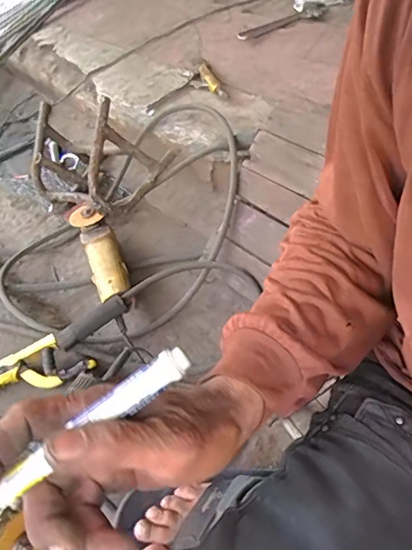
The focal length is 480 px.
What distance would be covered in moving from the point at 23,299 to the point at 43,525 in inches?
28.73

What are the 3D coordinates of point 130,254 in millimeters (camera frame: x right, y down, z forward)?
(-155, -41, 986)

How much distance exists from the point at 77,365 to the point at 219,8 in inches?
45.27

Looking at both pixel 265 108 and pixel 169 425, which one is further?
pixel 265 108

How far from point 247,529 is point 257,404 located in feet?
0.233

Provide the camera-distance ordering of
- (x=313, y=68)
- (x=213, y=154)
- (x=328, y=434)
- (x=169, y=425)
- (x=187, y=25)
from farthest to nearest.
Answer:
(x=187, y=25)
(x=313, y=68)
(x=213, y=154)
(x=328, y=434)
(x=169, y=425)

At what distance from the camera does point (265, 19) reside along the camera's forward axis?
1.312 meters

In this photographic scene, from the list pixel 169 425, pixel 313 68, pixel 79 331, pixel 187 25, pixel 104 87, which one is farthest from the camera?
pixel 187 25

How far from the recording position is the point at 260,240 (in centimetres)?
83.5

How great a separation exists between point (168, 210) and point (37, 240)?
29.5 centimetres

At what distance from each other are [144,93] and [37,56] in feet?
1.655

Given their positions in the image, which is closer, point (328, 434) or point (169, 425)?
point (169, 425)

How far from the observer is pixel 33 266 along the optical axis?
1.043m

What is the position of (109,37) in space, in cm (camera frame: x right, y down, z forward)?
(-27.7, -68.6, 140.1)

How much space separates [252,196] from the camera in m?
0.846

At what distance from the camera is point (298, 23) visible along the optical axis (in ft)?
4.080

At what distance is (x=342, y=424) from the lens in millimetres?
329

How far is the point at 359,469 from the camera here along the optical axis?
291 mm

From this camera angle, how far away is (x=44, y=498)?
0.243 m

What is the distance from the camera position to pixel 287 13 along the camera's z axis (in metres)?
1.330

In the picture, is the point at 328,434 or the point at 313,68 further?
the point at 313,68

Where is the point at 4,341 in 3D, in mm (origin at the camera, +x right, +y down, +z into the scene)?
(-346, 114, 827)

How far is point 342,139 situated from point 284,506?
0.232m
